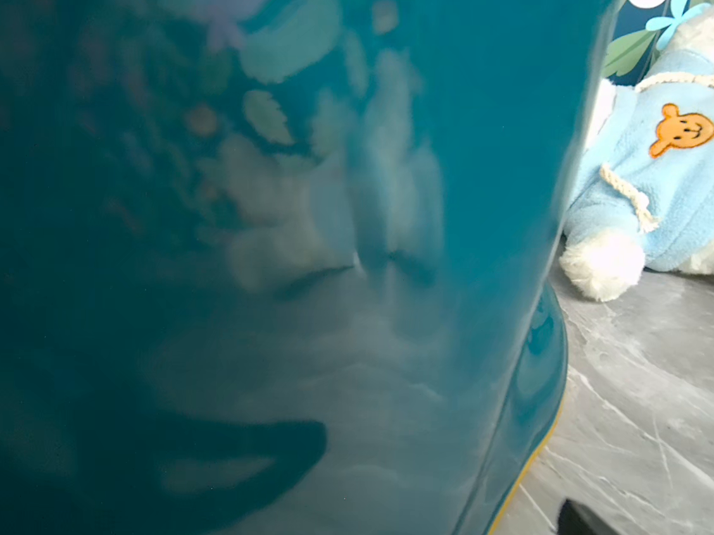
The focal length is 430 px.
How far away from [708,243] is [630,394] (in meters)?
0.105

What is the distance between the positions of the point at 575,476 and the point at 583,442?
0.019 meters

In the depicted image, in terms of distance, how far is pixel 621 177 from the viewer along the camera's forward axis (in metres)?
0.260

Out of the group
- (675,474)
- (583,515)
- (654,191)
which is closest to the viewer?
(583,515)

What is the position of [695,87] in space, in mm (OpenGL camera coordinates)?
(216, 107, -273)

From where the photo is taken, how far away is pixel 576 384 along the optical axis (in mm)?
229

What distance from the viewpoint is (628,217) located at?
10.15 inches

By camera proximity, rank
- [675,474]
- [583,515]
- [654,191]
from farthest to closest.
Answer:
[654,191] → [675,474] → [583,515]

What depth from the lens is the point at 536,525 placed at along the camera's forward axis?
6.96 inches

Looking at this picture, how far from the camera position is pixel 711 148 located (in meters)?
0.244

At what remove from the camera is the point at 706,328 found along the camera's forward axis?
0.831ft

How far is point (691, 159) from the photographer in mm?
245

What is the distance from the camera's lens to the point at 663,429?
0.207 m

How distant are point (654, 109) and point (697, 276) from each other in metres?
0.112

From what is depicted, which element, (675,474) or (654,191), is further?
(654,191)

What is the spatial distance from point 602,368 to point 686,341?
59mm

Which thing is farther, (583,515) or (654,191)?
(654,191)

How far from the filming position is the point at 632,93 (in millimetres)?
275

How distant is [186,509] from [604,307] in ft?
0.867

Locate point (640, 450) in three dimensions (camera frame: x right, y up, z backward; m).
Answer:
(0.137, -0.083, -0.199)

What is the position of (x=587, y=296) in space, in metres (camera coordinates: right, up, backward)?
(0.150, -0.019, -0.275)
